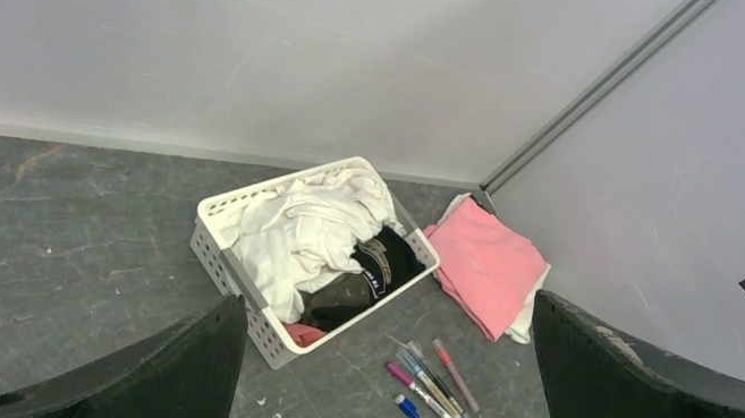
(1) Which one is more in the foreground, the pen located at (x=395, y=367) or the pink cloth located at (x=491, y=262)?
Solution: Looks like the pen.
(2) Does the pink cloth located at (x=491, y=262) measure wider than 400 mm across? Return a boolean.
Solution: false
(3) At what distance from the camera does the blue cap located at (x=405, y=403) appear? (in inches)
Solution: The depth is 25.4 in.
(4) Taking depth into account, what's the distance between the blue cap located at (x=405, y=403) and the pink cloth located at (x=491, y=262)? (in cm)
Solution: ~33.0 cm
